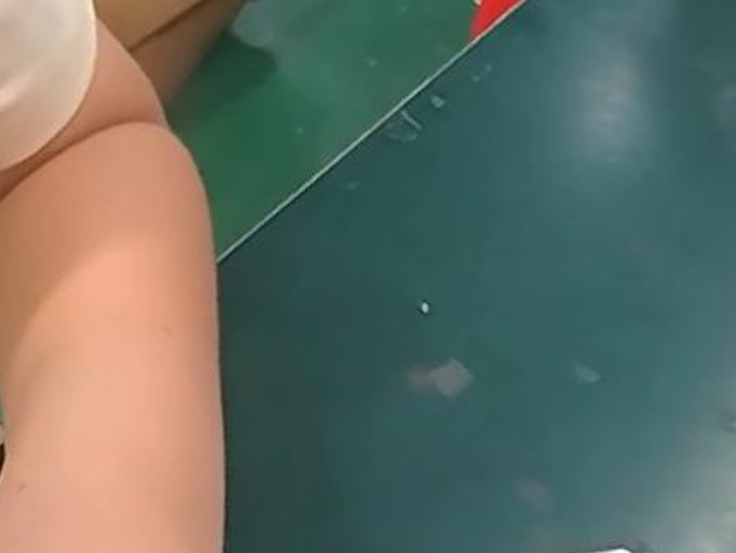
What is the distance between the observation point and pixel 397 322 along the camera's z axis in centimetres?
35.9

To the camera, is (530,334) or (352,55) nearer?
(530,334)

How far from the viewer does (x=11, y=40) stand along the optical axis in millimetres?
261

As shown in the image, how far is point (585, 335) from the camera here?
357mm

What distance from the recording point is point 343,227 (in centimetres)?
39.1

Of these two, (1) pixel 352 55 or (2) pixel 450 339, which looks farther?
(1) pixel 352 55

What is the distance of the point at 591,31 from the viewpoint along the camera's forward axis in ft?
1.59

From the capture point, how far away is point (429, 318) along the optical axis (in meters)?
0.36

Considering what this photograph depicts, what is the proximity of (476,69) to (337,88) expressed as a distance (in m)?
1.19

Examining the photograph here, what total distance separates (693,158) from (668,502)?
175mm

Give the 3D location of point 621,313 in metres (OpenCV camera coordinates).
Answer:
(0.096, 0.014, 0.366)

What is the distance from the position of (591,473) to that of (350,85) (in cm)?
136.5

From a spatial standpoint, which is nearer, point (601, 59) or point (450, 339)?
point (450, 339)

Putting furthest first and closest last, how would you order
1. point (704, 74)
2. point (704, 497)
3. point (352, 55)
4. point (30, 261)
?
point (352, 55) → point (704, 74) → point (704, 497) → point (30, 261)

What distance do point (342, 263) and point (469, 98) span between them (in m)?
0.12

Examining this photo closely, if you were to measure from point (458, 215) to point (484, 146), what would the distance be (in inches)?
1.81

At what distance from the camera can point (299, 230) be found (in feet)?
1.26

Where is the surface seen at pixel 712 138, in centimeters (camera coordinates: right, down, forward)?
(15.3, -6.1, 43.1)

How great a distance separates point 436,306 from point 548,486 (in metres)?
0.08

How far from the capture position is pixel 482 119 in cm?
44.1

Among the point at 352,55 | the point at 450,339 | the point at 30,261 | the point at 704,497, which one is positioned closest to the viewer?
the point at 30,261

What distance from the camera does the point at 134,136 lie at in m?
0.31

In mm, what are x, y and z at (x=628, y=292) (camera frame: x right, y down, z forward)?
(100, 6, 373)
